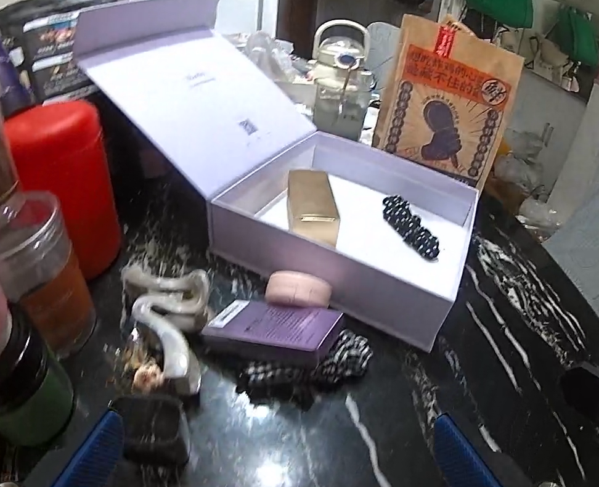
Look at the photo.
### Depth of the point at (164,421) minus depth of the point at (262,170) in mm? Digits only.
-213

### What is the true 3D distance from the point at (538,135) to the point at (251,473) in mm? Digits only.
2478

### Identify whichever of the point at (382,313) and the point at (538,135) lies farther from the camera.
point at (538,135)

